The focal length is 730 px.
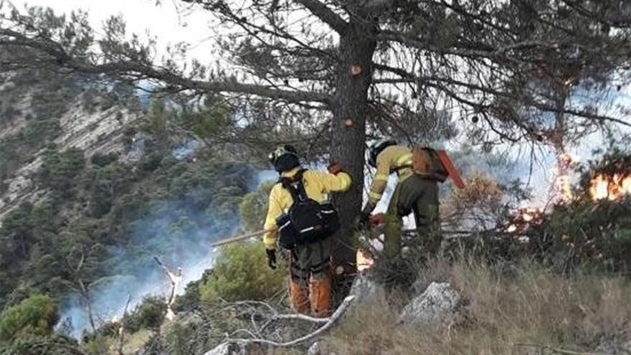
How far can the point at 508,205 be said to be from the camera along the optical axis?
6582 mm

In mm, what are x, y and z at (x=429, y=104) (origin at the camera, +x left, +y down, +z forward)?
(-1117, -714, 7164)

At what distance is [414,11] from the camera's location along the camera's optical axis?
652cm

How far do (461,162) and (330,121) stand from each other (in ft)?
10.7

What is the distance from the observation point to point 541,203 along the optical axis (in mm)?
7746

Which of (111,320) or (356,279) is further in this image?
(111,320)

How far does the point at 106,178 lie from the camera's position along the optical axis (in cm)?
6225

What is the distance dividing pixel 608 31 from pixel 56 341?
5237mm

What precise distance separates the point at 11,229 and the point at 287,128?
51.0 m

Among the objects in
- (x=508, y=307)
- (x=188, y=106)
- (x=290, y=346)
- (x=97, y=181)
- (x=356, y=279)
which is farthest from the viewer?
(x=97, y=181)

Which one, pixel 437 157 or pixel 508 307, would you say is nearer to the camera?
pixel 508 307

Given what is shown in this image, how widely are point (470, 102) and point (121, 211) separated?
53.3 meters

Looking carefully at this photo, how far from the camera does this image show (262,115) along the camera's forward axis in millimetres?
8000

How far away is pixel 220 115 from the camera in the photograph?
301 inches

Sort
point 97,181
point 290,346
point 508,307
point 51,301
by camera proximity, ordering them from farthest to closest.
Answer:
point 97,181
point 51,301
point 290,346
point 508,307

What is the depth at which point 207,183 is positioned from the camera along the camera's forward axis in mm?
56344

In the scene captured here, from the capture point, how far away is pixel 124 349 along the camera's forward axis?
30.9 feet

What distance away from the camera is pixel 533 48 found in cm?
556

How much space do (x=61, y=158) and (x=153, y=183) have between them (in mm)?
9959

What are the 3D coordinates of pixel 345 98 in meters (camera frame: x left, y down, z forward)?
(-0.30, -0.77, 7.14)

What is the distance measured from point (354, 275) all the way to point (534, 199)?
2397 millimetres

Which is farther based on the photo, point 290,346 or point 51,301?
point 51,301

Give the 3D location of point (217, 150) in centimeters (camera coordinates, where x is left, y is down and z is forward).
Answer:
(113, -31, 848)
